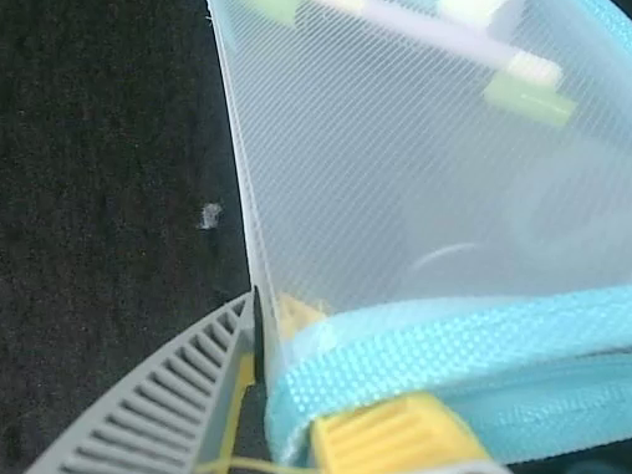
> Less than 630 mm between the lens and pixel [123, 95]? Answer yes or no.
Yes
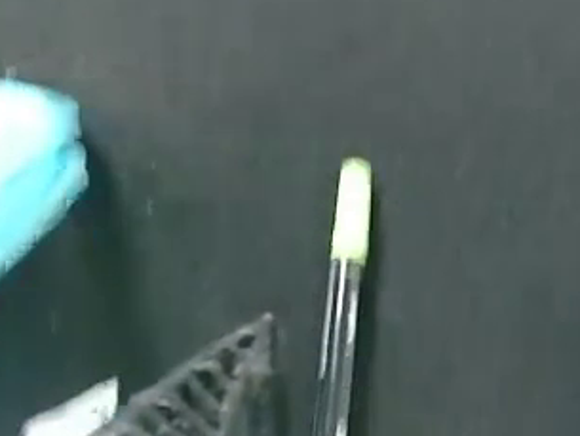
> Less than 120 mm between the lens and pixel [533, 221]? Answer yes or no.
No
